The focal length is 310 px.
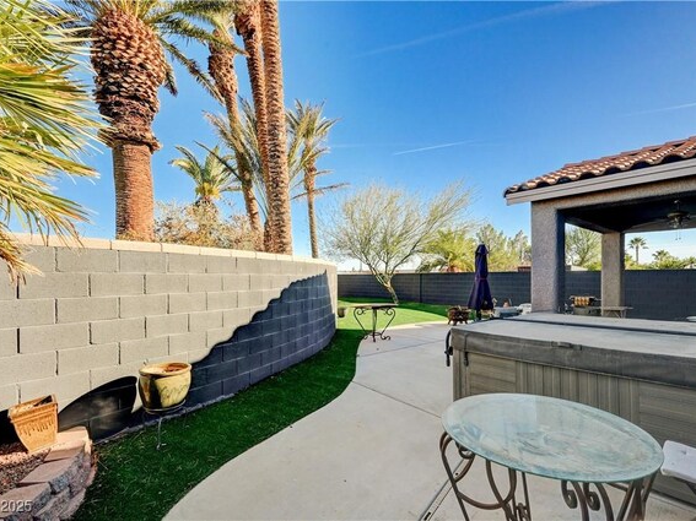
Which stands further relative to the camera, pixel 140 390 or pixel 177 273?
pixel 177 273

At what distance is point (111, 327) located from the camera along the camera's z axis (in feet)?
10.2

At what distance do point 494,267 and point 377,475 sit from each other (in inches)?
917

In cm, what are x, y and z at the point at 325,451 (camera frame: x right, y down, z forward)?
(-20, 176, 289)

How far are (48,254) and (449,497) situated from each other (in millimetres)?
3756

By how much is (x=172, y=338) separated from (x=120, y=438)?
3.31ft

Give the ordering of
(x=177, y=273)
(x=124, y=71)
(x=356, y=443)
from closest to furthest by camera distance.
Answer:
(x=356, y=443)
(x=177, y=273)
(x=124, y=71)

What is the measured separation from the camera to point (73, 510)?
213cm

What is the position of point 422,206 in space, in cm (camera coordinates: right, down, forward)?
(364, -263, 1506)

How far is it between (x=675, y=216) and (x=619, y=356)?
15.8 feet

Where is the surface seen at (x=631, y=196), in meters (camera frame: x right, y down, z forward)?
(3.81, -0.86, 4.10)

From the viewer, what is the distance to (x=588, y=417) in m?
1.91

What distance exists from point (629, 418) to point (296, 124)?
46.4 feet

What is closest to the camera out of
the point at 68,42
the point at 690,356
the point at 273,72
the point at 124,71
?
the point at 68,42

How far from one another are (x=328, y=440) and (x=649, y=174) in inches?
195

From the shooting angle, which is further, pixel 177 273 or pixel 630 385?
pixel 177 273

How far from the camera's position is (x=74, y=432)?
2.74m

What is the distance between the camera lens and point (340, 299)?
17409mm

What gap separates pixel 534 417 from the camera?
1.96 metres

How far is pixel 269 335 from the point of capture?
493 centimetres

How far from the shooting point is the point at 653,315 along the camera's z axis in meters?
9.33

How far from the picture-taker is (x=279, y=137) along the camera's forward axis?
7206 millimetres

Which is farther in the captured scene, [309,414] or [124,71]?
[124,71]
